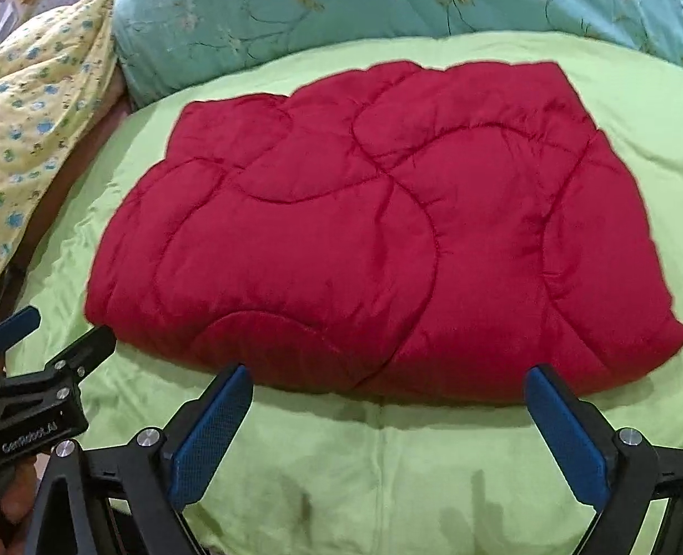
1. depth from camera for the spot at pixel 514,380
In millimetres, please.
About 153 mm
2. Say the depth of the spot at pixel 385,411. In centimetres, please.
About 22.0 cm
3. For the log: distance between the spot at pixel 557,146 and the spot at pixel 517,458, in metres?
About 0.214 m
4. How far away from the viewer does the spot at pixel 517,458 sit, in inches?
About 6.6 in
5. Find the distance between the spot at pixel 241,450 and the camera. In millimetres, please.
About 233 mm
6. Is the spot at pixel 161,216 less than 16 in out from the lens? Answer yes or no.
Yes
